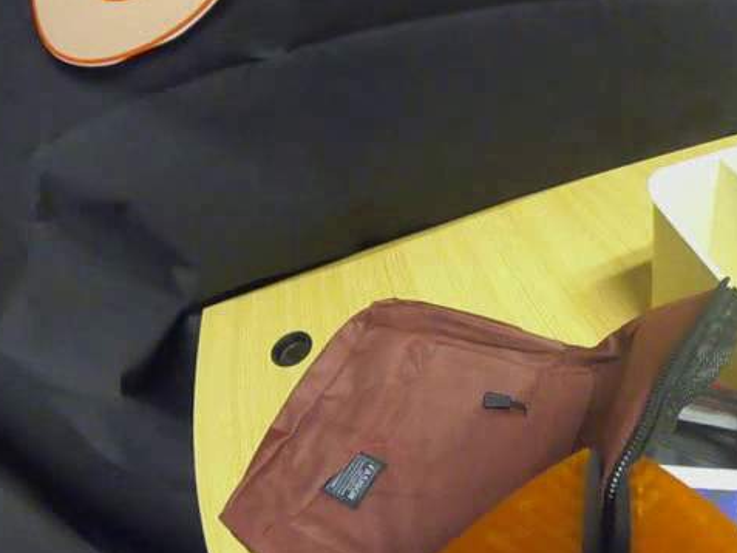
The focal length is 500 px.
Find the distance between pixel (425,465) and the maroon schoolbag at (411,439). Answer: ~2.5 cm
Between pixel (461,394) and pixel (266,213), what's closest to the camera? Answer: The nearer one is pixel (461,394).
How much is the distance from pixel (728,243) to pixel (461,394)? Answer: I'd say 29.4 cm.
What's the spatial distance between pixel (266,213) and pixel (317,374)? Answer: Around 28.2 cm, point to point.
